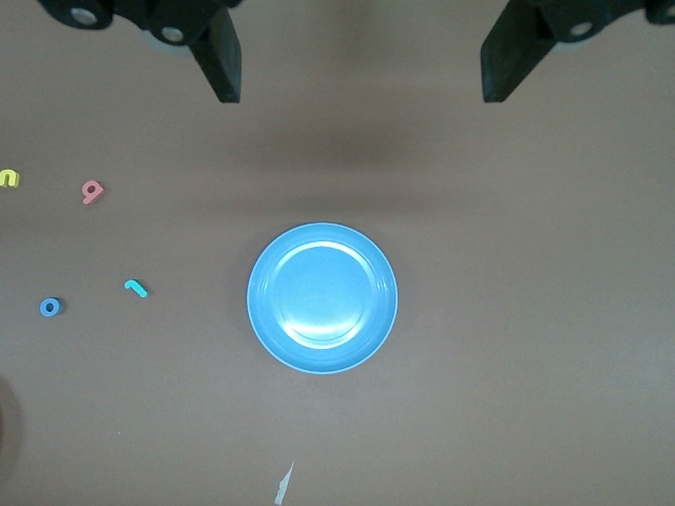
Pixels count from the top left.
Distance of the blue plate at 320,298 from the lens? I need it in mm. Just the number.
553

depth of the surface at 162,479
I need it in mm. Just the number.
521

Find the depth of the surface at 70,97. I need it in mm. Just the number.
587

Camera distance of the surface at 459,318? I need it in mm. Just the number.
560

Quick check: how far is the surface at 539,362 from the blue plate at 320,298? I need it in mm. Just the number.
312

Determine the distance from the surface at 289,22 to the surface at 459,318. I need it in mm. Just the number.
501

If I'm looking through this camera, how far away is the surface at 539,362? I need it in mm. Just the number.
555

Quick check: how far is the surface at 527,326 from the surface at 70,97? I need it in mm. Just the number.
728

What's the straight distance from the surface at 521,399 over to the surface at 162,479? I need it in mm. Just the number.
483

